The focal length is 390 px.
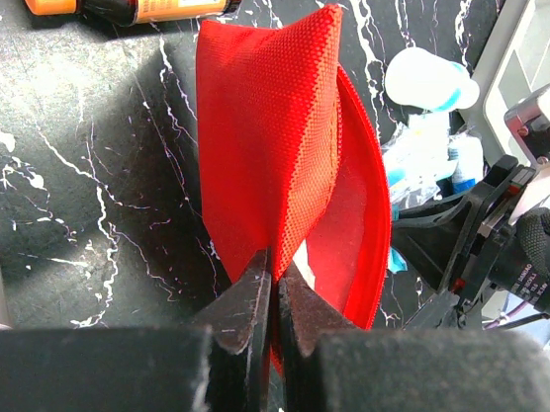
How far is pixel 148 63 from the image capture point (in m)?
0.216

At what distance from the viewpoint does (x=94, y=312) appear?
21.4cm

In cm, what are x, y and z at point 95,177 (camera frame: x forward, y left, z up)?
(20.6, 9.5, 1.5)

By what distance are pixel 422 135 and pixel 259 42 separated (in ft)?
0.899

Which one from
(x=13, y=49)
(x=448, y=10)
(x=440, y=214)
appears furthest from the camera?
(x=448, y=10)

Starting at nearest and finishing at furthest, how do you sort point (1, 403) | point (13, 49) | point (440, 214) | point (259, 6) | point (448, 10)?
point (1, 403), point (13, 49), point (259, 6), point (440, 214), point (448, 10)

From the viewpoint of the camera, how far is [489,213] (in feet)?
0.807

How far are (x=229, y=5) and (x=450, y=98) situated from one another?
0.218 meters

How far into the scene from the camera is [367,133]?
0.506 ft

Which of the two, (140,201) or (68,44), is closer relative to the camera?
(68,44)

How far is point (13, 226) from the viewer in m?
0.186

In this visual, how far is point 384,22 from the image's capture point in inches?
12.97

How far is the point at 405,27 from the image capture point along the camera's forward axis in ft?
1.138

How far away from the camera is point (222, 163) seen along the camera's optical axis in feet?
0.538

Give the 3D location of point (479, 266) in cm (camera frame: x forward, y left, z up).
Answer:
(26.2, -14.0, -4.1)

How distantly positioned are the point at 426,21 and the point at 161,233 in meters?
0.315

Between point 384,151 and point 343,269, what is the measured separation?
0.588 feet

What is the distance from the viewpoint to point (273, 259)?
125 millimetres

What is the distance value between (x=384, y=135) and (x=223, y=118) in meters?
0.230

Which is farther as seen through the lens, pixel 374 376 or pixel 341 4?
pixel 341 4

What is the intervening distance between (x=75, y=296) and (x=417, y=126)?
0.306m

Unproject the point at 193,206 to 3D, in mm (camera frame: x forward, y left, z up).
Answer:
(243, 51, -1)

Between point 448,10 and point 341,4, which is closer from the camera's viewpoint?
point 341,4
